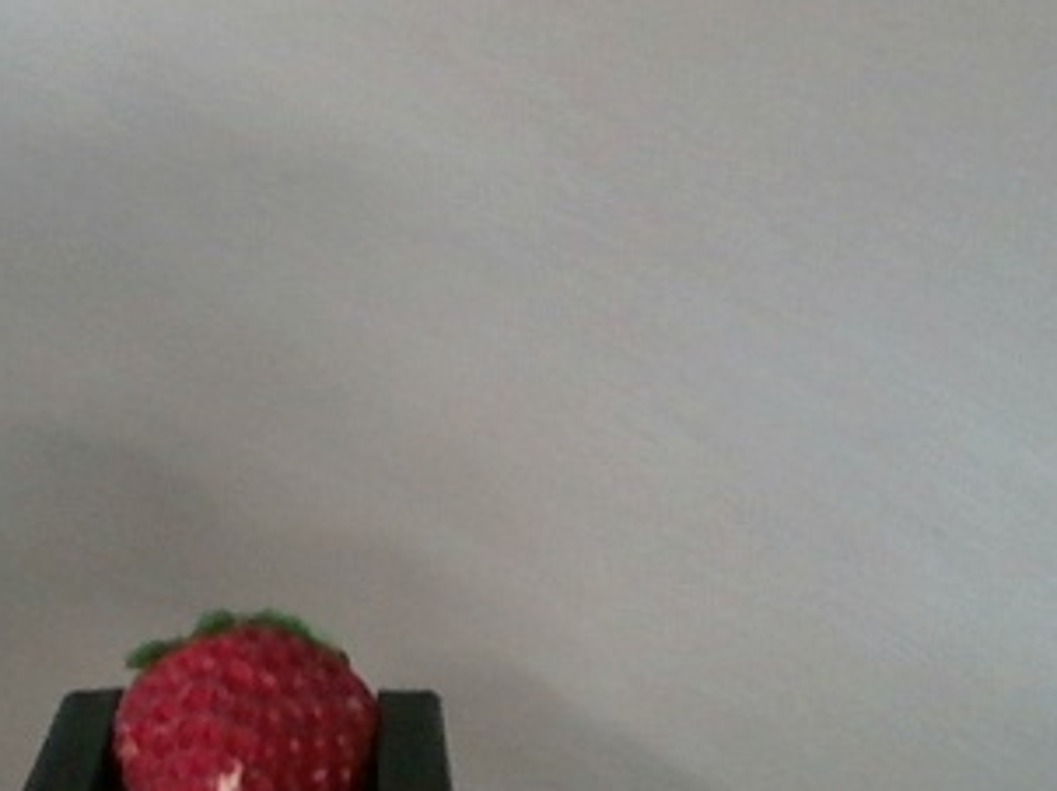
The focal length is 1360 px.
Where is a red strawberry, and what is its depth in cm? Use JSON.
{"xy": [250, 722], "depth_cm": 14.3}
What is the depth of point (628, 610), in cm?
21.0
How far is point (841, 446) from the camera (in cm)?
20.8
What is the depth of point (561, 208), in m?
0.21
